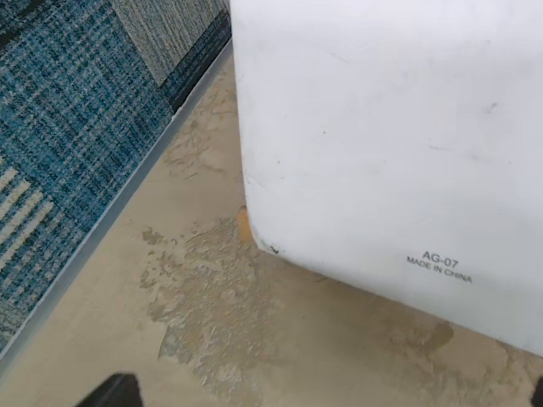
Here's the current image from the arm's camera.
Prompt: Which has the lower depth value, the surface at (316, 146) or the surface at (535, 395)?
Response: the surface at (535, 395)

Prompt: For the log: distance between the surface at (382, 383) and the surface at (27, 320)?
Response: 25.2 cm

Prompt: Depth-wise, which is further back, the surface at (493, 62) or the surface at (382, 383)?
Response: the surface at (382, 383)

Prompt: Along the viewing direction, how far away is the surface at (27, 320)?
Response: 33.0 cm

